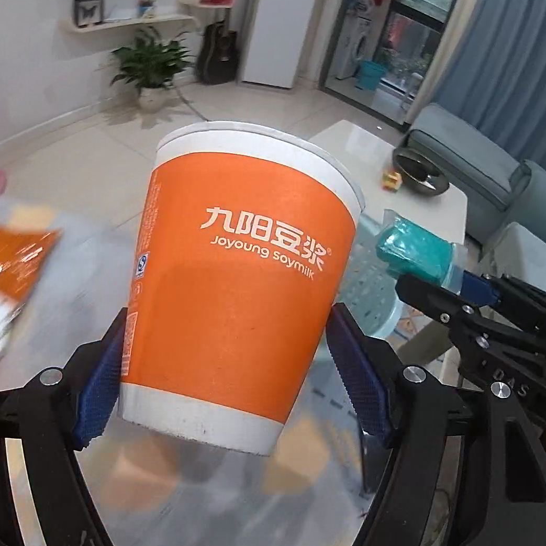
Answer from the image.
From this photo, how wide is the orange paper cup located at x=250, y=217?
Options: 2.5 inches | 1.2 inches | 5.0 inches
2.5 inches

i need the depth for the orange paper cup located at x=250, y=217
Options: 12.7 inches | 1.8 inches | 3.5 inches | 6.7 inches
3.5 inches

